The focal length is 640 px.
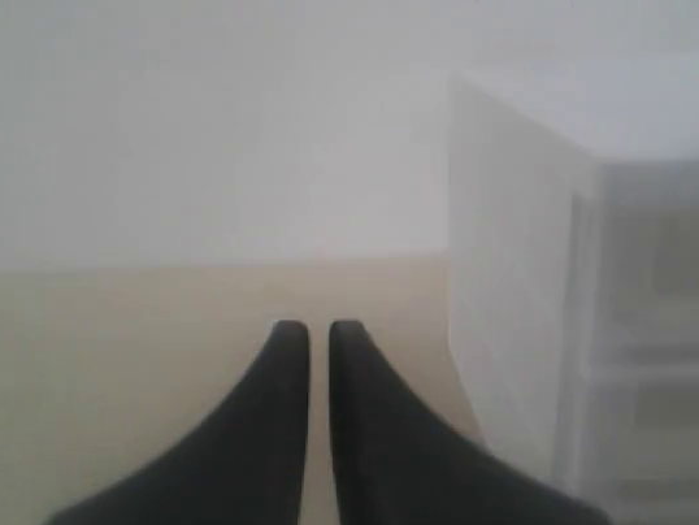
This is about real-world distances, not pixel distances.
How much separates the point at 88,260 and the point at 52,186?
8.8 centimetres

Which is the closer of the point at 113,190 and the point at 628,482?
the point at 628,482

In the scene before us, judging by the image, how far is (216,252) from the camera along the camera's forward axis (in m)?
0.680

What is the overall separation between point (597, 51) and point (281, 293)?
1.217 ft

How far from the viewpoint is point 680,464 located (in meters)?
0.286

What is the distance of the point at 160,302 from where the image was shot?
0.627 meters

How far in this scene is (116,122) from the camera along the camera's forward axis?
2.005 ft

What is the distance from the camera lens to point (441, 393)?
1.547ft

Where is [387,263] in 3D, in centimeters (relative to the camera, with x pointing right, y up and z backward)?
(4.0, 0.0, -67.6)

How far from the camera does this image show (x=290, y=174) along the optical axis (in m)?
0.641

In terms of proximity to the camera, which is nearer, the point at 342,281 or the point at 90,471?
the point at 90,471

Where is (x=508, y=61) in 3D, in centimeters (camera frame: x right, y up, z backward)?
(14.7, 18.6, -59.0)

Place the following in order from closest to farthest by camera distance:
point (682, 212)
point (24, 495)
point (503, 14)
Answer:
1. point (682, 212)
2. point (24, 495)
3. point (503, 14)

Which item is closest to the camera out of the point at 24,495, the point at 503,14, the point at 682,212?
the point at 682,212

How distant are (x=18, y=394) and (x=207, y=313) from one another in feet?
0.551

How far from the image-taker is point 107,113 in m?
0.606

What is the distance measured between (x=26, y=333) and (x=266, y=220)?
249 millimetres

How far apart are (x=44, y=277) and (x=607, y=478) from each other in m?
0.604

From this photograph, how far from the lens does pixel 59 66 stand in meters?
0.583

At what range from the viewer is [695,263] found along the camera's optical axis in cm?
25.0

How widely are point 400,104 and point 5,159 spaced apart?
0.398 meters

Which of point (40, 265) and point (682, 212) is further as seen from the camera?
point (40, 265)

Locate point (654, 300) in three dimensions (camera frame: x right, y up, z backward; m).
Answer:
(0.116, -0.014, -0.253)
